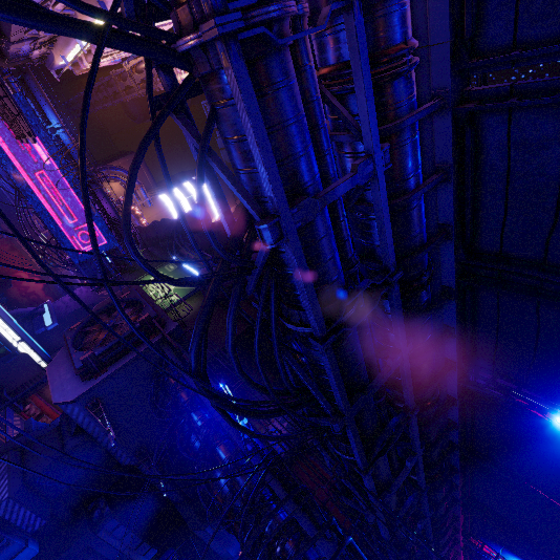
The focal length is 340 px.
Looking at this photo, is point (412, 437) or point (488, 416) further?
point (488, 416)

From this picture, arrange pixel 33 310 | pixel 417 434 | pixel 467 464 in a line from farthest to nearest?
pixel 33 310 → pixel 467 464 → pixel 417 434

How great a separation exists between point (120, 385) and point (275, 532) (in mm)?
11681

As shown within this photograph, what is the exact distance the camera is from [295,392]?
26.2 feet

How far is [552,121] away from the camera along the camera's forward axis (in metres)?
5.81

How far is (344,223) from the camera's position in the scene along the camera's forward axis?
7158 mm

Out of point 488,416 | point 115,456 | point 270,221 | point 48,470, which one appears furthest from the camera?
point 115,456

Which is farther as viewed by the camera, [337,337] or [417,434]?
[417,434]

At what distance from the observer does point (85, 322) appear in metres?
18.5

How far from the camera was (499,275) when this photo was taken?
27.6 ft

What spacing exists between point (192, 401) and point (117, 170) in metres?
50.9

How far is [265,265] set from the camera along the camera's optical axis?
238 inches

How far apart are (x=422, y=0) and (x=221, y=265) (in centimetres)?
595

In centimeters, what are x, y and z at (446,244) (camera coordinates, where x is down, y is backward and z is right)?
(-91, -839, 417)

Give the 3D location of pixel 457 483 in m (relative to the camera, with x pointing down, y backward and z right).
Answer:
(9.01, -15.56, 7.90)

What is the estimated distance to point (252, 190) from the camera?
523 centimetres

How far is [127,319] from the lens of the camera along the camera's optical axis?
15.8ft

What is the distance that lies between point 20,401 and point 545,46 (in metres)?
41.8

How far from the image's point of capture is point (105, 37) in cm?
362

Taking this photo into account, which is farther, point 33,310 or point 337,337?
point 33,310

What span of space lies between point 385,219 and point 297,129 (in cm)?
256

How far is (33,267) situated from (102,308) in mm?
39769

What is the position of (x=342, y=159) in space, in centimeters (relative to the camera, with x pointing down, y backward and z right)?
(-256, -695, 132)
